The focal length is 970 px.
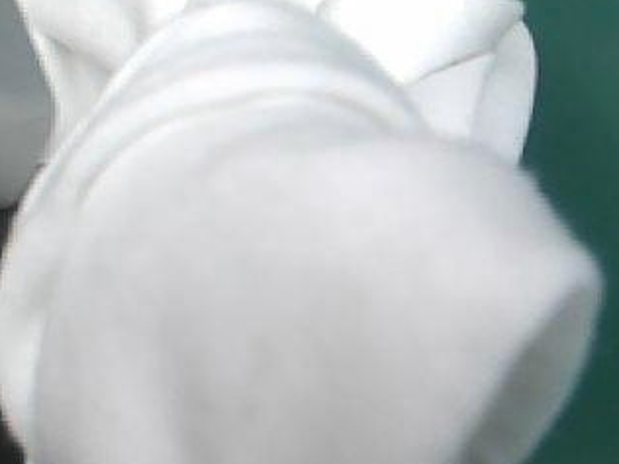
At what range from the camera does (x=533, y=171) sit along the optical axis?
0.269 meters

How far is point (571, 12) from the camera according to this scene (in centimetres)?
26.7

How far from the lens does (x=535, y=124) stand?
0.269m

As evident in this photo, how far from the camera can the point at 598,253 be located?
0.261m

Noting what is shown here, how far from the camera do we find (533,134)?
0.269m

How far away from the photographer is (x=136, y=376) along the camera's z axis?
0.317 feet

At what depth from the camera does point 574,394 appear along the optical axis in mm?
261

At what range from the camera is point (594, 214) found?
0.261m

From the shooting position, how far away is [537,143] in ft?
0.881
